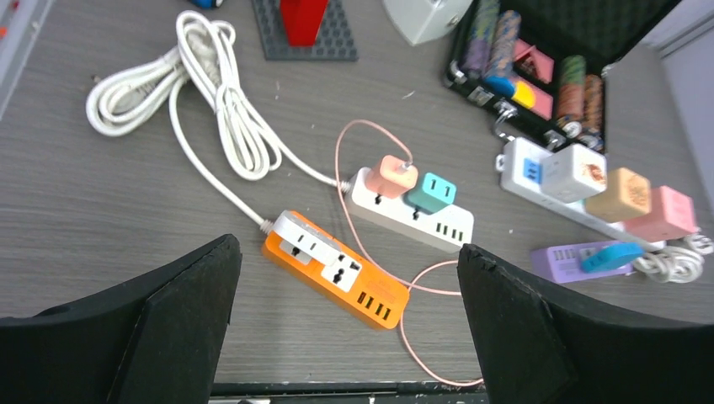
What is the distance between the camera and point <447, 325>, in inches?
16.9

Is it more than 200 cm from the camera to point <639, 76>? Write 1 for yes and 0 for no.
0

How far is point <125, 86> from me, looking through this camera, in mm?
344

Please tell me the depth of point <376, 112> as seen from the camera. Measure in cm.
49.2

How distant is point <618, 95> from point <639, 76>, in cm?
11.6

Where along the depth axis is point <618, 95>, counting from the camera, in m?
0.724

